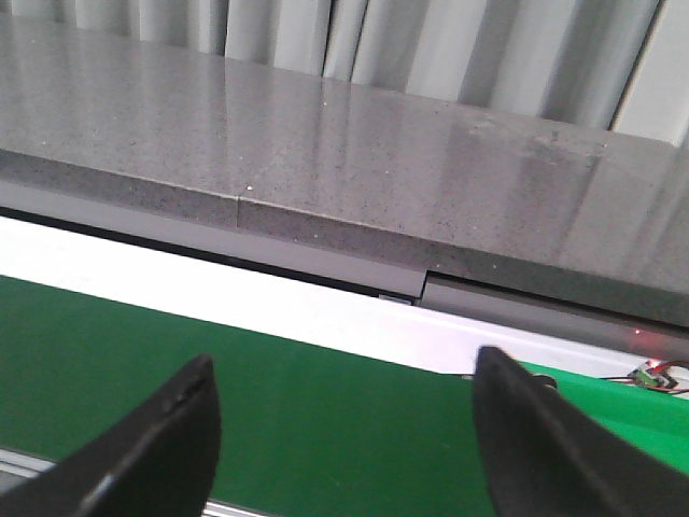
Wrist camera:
Can you tell how far point (x=121, y=115) is from the camera (millimeters)? -> 731
In this image, is point (x=245, y=54) over 500 mm away from the camera? -> Yes.
how far between point (x=585, y=375) and point (x=633, y=410)
Give it in millimeters. -> 51
Work out how much farther point (x=589, y=58) lies from the camera than point (x=633, y=410) does. Give it in millimeters. -> 551
Which sits in front relative to the camera, point (x=482, y=27) or point (x=585, y=375)? -> point (x=585, y=375)
Estimate the camera's range to point (x=619, y=108). Give it in millimeters. -> 1071
